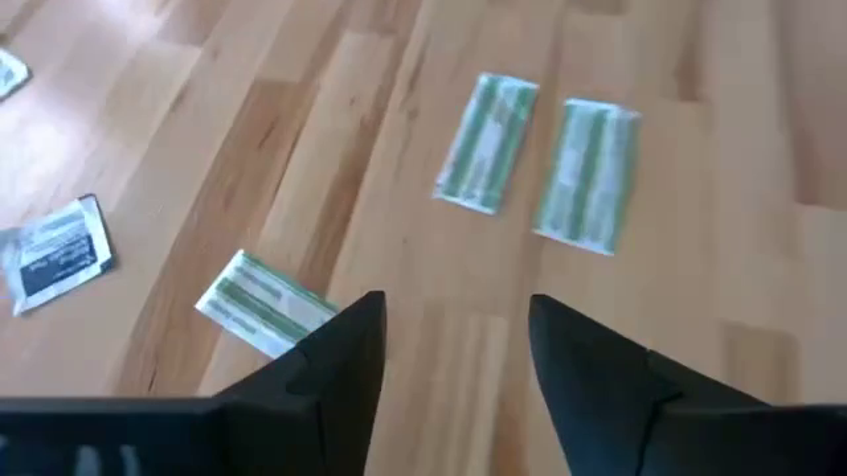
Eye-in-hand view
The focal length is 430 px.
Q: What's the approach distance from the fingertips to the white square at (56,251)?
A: About 4.4 inches.
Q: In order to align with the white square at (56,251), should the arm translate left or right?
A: Left.
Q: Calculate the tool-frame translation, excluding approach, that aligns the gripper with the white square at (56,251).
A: Left 8.1 inches and down 1.0 inches.
